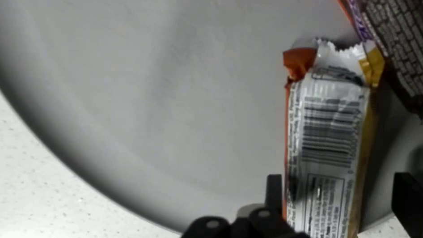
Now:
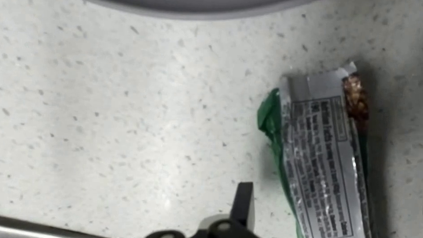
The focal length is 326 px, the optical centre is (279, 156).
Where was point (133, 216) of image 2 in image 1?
out of view
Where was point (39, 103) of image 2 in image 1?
[86, 217]
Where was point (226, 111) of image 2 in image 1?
out of view
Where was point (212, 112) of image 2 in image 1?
out of view
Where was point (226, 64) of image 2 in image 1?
hidden
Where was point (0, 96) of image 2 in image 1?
[64, 208]
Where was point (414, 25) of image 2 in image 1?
out of view
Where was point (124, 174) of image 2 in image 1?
out of view
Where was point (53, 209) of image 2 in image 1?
out of view
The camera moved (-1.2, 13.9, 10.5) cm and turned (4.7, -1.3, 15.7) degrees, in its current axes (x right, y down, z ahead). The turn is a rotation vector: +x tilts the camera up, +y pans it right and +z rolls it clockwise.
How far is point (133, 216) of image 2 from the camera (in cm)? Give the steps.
Same point in image 1: out of view, so can't triangulate
Depth ≈ 19.5 cm
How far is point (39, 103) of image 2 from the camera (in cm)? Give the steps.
Same point in image 1: (86, 217)
Lens distortion: small
Without the rotation = (86, 217) rotated by (-4.7, 1.3, -15.7) degrees = (119, 294)
Parallax in y = 294 − 103 = 191 px
Pixels from centre = 294 − 156 = 138 px
Depth = (focal length × move down − pixels from centre × move ahead) / parallax = (326 × 13.9 − 138 × 10.5) / 191 = (4531.4 − 1449) / 191 = 3082.4 / 191 = 16.1 cm
